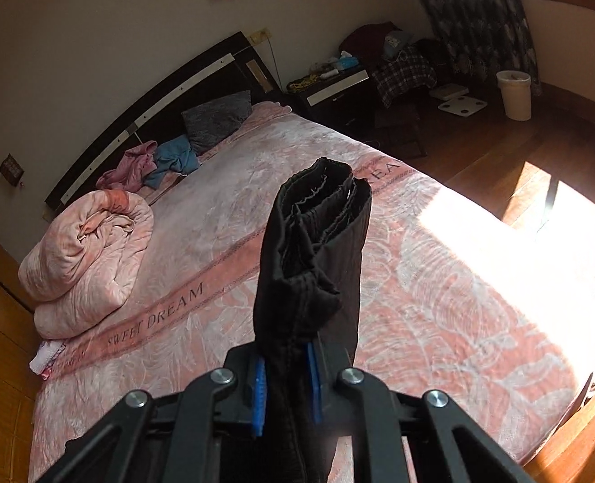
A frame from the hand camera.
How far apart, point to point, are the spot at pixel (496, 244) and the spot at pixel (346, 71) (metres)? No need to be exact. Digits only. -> 1.6
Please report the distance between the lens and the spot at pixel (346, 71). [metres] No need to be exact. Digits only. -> 1.5
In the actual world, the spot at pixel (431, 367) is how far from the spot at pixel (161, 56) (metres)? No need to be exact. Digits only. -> 2.1
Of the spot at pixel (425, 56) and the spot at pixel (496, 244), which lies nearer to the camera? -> spot at pixel (496, 244)
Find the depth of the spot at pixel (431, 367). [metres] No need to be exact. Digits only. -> 0.3
